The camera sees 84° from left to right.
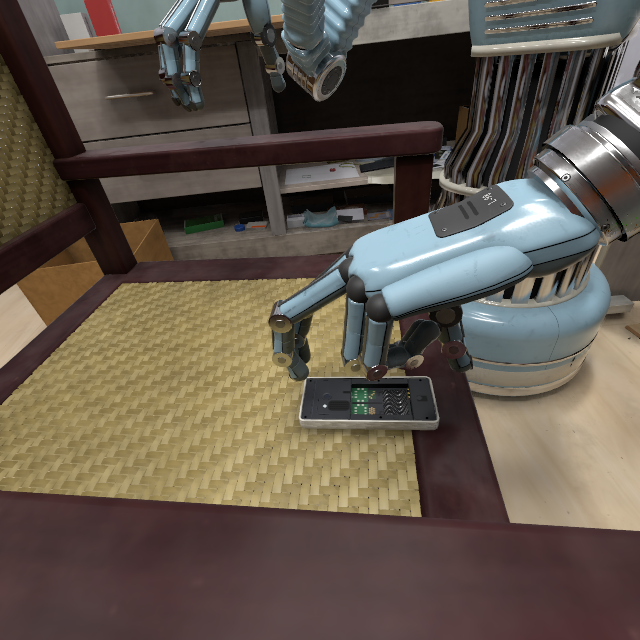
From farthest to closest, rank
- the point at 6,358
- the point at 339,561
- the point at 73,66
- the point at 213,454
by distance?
the point at 6,358 > the point at 73,66 > the point at 213,454 > the point at 339,561

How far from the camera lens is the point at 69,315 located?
0.505 meters

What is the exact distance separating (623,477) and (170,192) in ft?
4.816

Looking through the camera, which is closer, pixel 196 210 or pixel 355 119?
pixel 355 119

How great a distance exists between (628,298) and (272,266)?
1.078 m

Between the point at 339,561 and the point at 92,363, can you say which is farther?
the point at 92,363

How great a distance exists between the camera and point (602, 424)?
0.775m

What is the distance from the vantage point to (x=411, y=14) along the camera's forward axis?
1004 millimetres

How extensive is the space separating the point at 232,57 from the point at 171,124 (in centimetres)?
27.9

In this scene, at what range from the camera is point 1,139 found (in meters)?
0.417

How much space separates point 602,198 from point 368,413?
22.6cm

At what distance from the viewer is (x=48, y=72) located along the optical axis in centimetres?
45.2

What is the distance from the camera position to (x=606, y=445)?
2.418 ft

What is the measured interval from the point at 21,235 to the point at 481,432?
0.553 m

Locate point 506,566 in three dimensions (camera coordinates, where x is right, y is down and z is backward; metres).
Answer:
(0.038, 0.051, -0.073)

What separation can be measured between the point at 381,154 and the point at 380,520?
0.434 m

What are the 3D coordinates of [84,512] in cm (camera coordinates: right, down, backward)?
(-6.0, 4.9, -9.1)

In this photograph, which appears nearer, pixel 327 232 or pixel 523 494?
pixel 523 494

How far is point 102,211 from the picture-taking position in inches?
21.31

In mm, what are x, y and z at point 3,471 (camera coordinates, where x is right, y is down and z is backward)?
(-279, 133, -314)

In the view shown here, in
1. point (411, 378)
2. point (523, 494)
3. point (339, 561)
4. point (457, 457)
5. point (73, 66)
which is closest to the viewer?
point (339, 561)

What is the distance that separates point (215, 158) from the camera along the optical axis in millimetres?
456

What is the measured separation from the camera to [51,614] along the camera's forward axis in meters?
0.074
